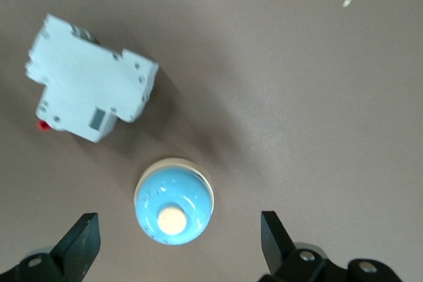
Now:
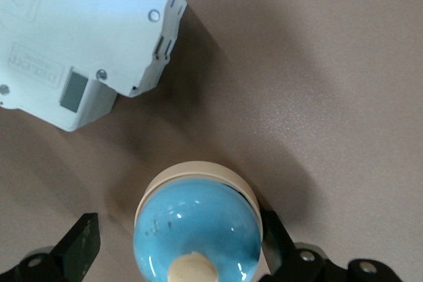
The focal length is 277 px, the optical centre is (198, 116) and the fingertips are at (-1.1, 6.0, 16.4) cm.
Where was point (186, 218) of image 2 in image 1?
[168, 189]
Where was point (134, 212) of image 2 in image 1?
[133, 191]
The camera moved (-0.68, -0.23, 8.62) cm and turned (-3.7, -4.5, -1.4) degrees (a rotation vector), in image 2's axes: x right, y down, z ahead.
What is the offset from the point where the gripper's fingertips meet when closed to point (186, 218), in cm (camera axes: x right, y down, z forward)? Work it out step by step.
Match in image 1: (168, 189)
Lens distortion: small
Corrected for the turn = (168, 189) rotated by (3.7, 4.5, 1.4) degrees = (189, 169)
Disparity in y = 169 - 218 = -49 px
Pixels from centre = 169 - 116 = 53 px
Depth = (focal length · move down - pixels from centre · move ahead) / disparity = (277 · (-0.23) - 53 · 8.62) / (-49) = (-63.71 - 456.86) / (-49) = -520.57 / (-49) = 10.6 cm
Right of the camera = (x - centre x) · depth / focal length = (186 - 198) · 10.6 / 277 = -0.5 cm
Down from the camera = (y - centre y) · depth / focal length = (218 - 116) · 10.6 / 277 = 3.9 cm
From the fingertips = (right, down, depth) - fingertips = (-0.5, 3.9, 10.6) - (-1.1, 6.0, 16.4) = (0.6, -2.1, -5.8) cm
Between the fingers? no
